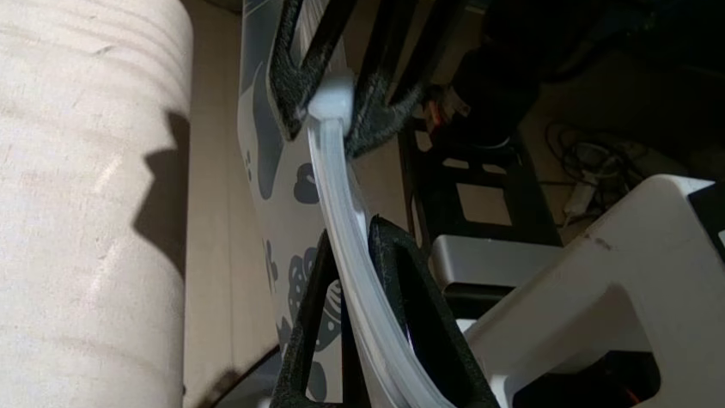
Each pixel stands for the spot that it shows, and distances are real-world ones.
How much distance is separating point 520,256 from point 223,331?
64.8cm

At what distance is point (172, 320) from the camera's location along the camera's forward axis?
0.656ft

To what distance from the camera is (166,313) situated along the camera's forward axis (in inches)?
7.80

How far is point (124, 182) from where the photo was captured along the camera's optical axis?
21.5 centimetres

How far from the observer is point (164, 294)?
20.1 cm

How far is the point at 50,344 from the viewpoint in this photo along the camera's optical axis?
0.164m

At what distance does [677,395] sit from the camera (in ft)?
0.861

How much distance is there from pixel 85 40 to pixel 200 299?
833mm

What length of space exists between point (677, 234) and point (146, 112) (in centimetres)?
25.3

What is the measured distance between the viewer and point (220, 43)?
1440 millimetres

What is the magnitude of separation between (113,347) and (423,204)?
406 millimetres

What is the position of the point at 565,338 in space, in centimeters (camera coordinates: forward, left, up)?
(35.8, -12.6, -8.6)

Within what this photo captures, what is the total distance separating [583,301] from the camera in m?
0.331

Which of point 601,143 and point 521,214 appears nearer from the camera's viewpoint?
point 521,214

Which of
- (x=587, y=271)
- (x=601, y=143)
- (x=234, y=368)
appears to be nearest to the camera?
(x=587, y=271)

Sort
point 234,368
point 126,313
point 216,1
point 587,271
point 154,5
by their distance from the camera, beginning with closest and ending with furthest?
point 126,313
point 154,5
point 587,271
point 234,368
point 216,1

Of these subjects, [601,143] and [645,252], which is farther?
[601,143]

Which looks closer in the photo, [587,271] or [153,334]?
[153,334]

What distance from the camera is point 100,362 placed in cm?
16.9

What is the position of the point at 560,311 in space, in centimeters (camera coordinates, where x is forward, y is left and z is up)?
(34.9, -12.0, -6.6)

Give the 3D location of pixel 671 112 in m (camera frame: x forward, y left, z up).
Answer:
(1.809, -0.932, 0.274)

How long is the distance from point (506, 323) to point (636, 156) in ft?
4.887

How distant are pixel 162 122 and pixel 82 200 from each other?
61mm
